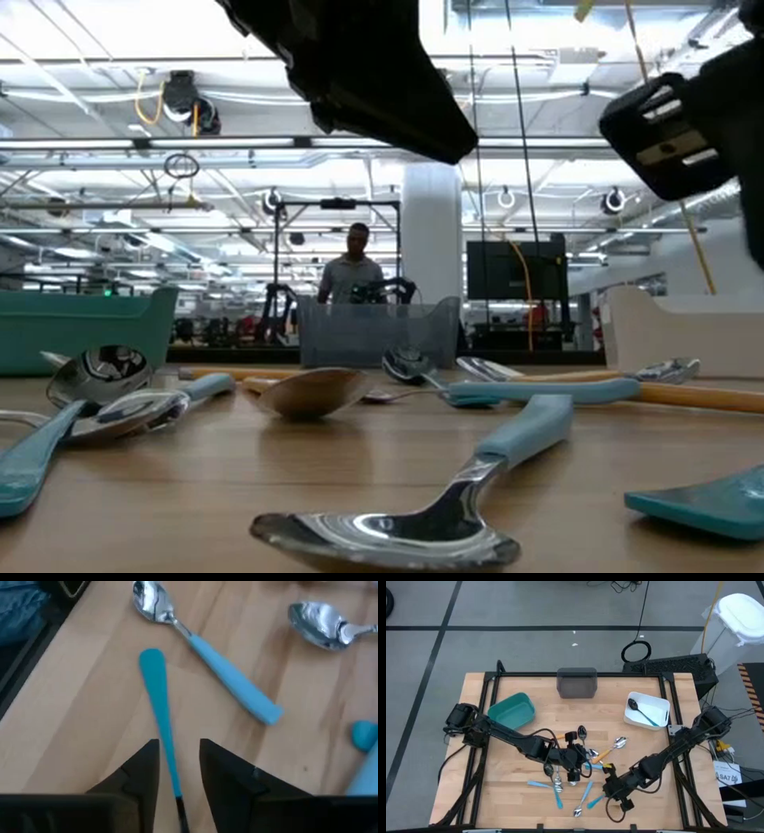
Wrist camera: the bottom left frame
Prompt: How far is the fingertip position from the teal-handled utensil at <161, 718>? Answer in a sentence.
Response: The teal-handled utensil at <161, 718> is located 5.7 cm from the end effector's fingertips.

